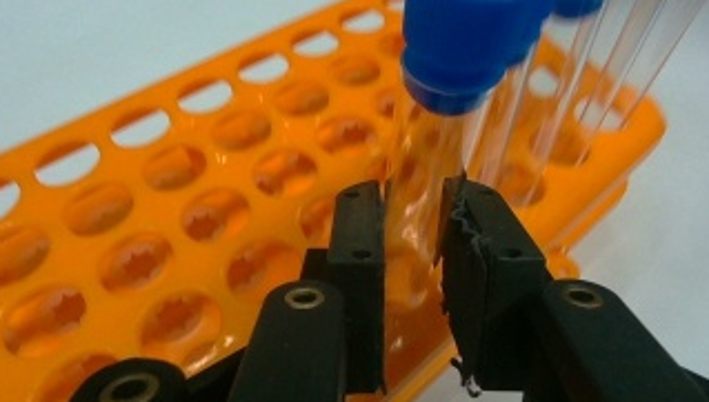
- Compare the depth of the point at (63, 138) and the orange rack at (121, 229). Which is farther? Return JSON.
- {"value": "point at (63, 138)"}
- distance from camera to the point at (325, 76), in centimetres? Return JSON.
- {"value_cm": 16.5}
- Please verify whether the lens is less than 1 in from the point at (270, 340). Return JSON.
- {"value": false}
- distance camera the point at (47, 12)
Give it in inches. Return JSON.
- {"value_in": 11.1}
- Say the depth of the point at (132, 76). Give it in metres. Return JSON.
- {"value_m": 0.245}
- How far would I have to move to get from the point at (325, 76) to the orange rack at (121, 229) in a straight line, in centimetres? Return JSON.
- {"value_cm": 8.1}
